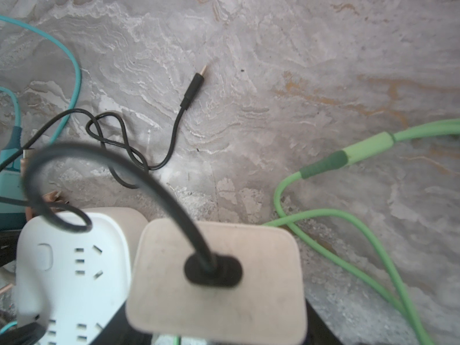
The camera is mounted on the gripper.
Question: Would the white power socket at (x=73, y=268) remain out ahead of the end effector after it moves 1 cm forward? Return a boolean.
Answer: true

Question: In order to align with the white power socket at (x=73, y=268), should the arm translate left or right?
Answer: left

